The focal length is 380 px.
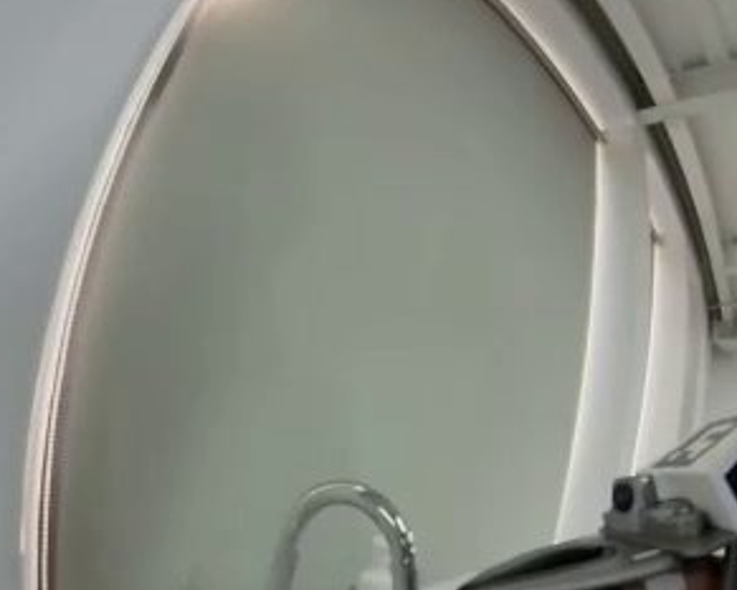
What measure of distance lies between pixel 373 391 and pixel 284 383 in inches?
7.23

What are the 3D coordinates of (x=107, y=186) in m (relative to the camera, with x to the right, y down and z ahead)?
(-0.327, -0.161, 0.450)

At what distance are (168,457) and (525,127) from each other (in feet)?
4.515

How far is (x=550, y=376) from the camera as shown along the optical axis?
3.875 ft

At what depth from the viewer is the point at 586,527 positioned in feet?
3.813

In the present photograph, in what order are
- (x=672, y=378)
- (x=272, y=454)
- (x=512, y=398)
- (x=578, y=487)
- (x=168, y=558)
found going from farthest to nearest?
(x=672, y=378), (x=578, y=487), (x=512, y=398), (x=272, y=454), (x=168, y=558)

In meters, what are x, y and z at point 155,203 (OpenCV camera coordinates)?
(-0.288, -0.141, 0.506)

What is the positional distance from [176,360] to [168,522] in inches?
9.06

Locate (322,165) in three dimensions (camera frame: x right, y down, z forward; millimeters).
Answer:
(-78, -232, 702)

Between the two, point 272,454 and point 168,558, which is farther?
point 272,454

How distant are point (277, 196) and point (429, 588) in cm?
74.1

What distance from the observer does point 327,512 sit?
0.566 meters

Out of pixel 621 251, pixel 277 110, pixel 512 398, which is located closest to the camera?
pixel 277 110

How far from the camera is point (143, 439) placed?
1.399 ft

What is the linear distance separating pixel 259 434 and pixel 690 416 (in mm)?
2857

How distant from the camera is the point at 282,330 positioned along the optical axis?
1.940ft

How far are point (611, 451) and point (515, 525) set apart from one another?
549 mm

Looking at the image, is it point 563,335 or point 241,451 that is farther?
point 563,335

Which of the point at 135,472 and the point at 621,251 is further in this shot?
the point at 621,251

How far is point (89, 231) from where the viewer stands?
16.52 inches

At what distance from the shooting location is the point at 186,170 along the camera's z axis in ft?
1.783

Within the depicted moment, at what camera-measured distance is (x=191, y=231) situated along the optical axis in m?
0.531

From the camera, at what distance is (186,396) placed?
47.6 cm
